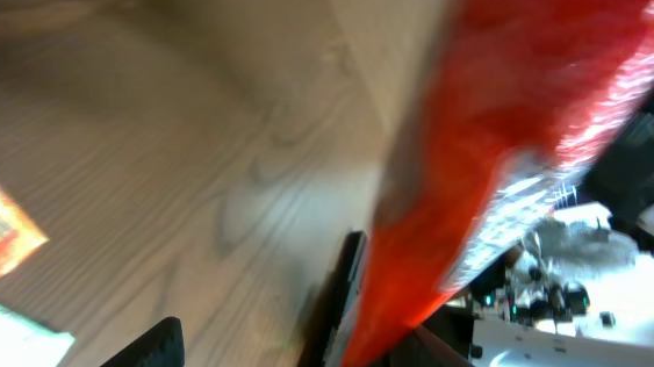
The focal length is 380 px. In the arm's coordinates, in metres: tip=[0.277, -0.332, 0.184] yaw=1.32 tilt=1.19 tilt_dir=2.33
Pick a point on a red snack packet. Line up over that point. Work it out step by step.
Red snack packet: pixel (559, 105)
Going straight down, the gripper lands at: (13, 358)
Gap right in the picture: about -0.009 m, ignoring height (the point only appears right of the landing spot because of the viewpoint)
Gap up in the picture: about 0.034 m
Picture right, in the arm's axes = (cos(yaw), sin(yaw)) = (cos(1.32), sin(1.32)) = (0.248, 0.969)
Picture up, in the arm's axes = (-sin(yaw), cos(yaw)) = (-0.969, 0.248)
Move = gap right * picture right + gap up * picture up = -0.009 * (0.248, 0.969) + 0.034 * (-0.969, 0.248) = (-0.035, 0.000) m
Goal = tip + move = (0.277, -0.332) + (-0.035, 0.000) = (0.242, -0.332) m
Length of the move = sqrt((-0.035)^2 + 0.000^2) = 0.035 m
Lined up to begin with (within 0.02 m)? 0.035 >= 0.02, so no
